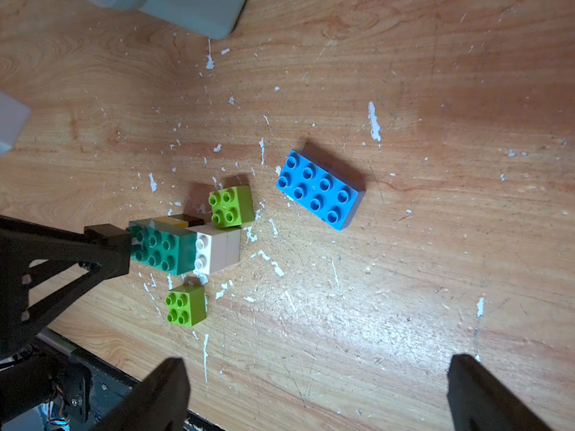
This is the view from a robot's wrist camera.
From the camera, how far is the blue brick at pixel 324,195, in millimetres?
Approximately 224 mm.
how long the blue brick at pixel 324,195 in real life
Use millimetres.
Approximately 66 mm.
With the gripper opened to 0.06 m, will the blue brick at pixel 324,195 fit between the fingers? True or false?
True.
